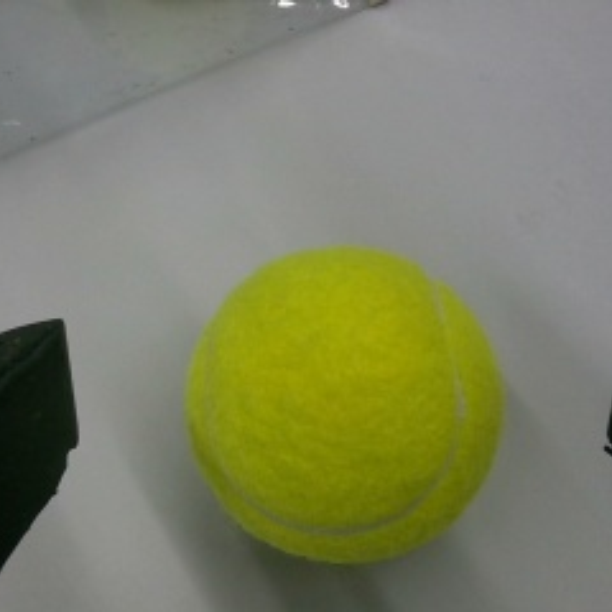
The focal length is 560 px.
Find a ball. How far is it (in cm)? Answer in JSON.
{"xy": [342, 399], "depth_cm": 9.0}
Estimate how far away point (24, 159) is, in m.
0.19
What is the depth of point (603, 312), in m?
0.17
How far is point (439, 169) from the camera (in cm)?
18.9
